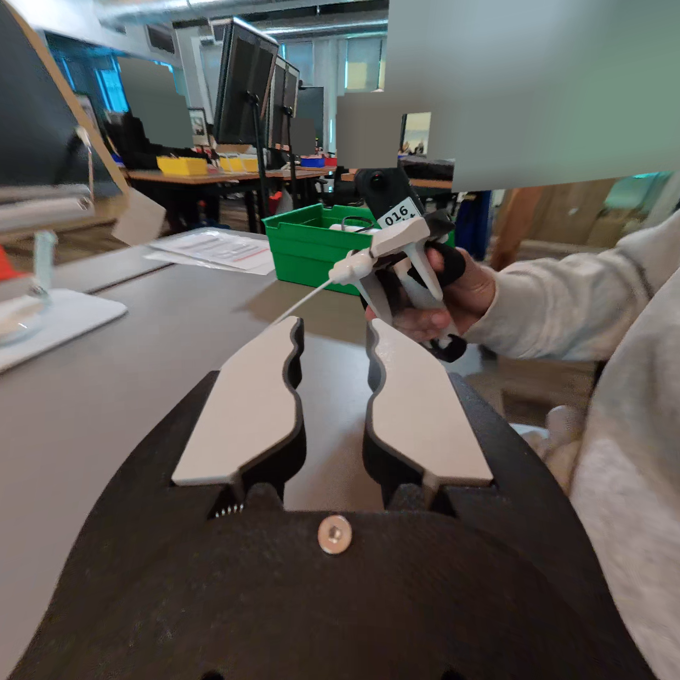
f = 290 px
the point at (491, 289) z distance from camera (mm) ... 276
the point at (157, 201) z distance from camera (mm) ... 2300
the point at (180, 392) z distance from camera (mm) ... 275
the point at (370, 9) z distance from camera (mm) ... 4804
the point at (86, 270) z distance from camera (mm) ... 525
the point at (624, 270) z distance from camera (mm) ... 282
